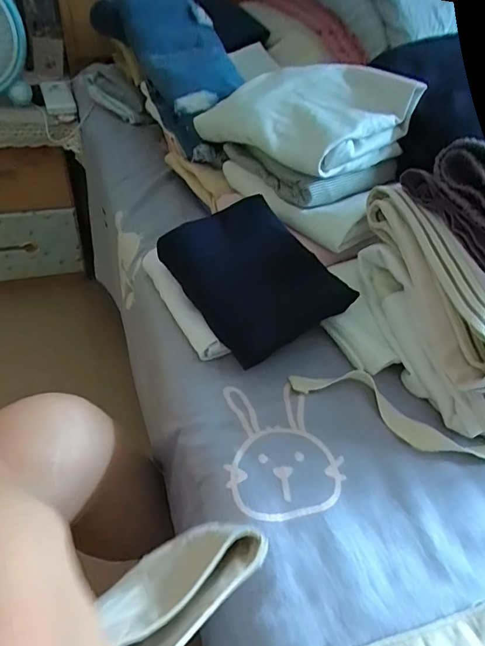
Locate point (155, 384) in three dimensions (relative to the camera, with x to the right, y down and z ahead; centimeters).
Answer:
(-8.2, 5.8, 42.8)

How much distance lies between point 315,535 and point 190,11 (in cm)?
79.1

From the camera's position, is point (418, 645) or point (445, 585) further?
point (445, 585)

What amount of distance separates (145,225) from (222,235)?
0.606ft

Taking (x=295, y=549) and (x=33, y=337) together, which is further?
(x=33, y=337)

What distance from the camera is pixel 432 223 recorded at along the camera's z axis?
39.6cm

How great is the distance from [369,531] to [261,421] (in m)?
0.110

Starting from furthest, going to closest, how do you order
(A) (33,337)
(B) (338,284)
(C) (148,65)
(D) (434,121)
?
1. (A) (33,337)
2. (C) (148,65)
3. (D) (434,121)
4. (B) (338,284)

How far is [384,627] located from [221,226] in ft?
1.163

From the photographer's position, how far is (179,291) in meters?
0.451

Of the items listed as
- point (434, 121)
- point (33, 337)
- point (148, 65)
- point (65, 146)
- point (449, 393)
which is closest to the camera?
point (449, 393)

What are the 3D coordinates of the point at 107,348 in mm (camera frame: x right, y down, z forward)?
(-349, 66, 1173)

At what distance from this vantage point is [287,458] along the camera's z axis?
0.342 m

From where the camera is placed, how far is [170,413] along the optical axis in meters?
0.387

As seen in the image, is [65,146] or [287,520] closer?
[287,520]

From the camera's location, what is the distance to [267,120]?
0.495 meters

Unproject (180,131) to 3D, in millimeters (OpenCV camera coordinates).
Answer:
(-86, -266, 627)

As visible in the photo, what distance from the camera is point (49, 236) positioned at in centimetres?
101.8

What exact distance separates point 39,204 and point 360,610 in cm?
94.1

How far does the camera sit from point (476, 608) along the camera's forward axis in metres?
0.271

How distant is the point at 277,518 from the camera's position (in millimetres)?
308

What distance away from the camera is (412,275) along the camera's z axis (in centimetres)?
39.9

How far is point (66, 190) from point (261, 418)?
30.23 inches
